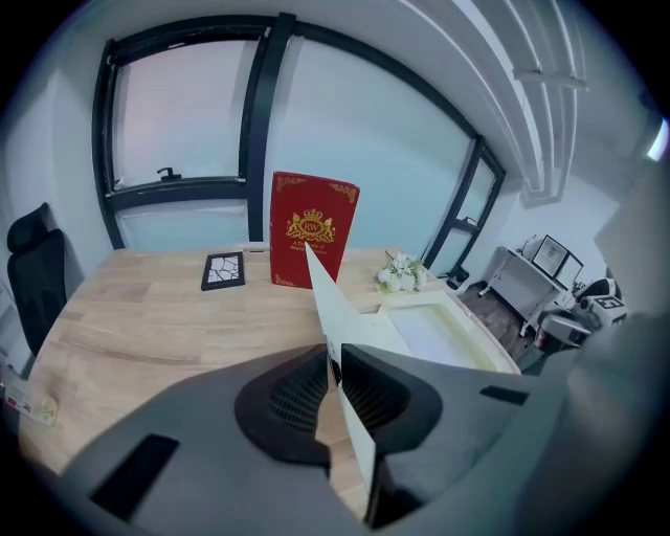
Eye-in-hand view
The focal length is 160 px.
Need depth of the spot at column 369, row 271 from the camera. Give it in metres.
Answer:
0.55 metres
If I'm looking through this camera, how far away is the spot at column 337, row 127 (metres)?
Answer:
0.67 metres
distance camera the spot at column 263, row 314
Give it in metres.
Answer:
0.33 metres
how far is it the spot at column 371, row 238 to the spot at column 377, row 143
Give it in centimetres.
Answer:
66 centimetres
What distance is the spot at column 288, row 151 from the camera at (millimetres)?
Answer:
678 millimetres
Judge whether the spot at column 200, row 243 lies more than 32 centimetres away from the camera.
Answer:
Yes
